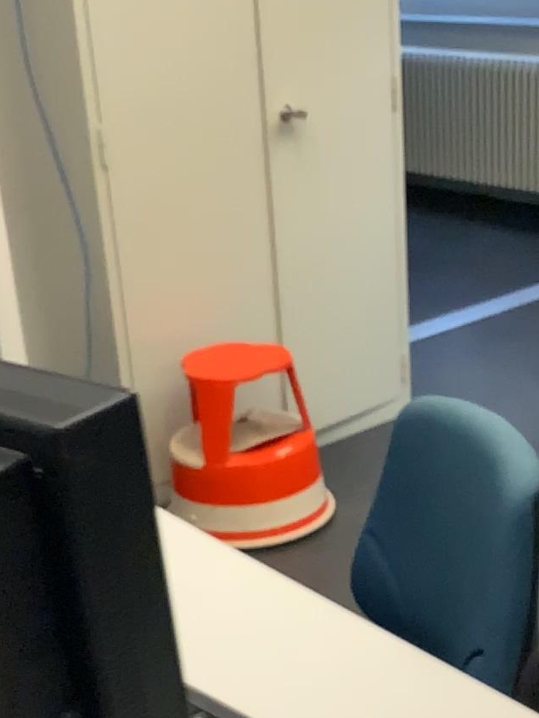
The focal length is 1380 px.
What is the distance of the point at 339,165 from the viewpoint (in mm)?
3835

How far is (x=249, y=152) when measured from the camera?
3.61m

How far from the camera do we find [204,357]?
3418mm

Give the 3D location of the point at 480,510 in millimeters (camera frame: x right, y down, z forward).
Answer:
(249, 180, 1614)

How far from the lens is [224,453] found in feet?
11.2

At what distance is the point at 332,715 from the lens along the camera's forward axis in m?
1.34

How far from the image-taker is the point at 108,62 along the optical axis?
333 centimetres

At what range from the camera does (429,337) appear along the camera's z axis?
15.0ft

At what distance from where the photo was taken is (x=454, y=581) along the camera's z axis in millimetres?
1698

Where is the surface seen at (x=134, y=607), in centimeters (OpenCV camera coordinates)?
(-8, 14, 80)

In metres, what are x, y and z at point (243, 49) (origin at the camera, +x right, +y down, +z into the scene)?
(-0.06, -0.77, 3.53)

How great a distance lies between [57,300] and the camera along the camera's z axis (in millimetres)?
3676
